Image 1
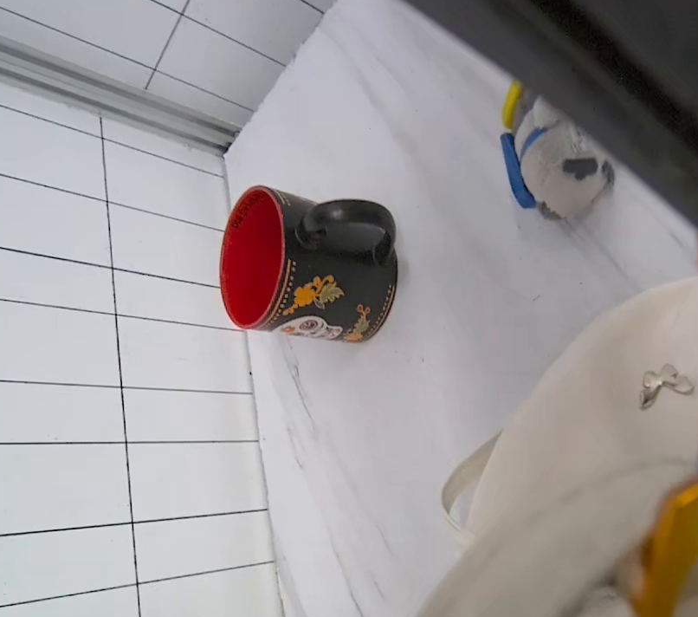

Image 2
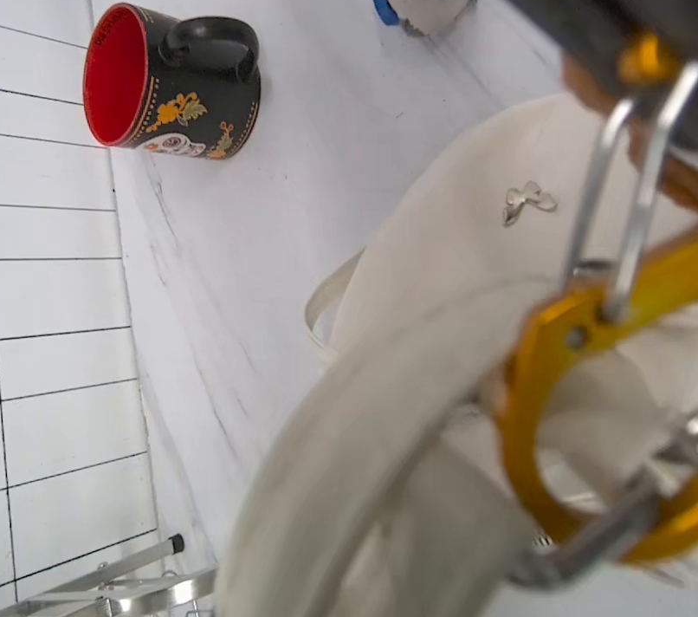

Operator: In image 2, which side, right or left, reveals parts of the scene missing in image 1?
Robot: right
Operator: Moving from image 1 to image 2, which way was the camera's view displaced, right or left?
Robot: right
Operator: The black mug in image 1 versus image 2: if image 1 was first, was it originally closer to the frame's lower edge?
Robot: yes
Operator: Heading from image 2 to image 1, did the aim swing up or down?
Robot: up
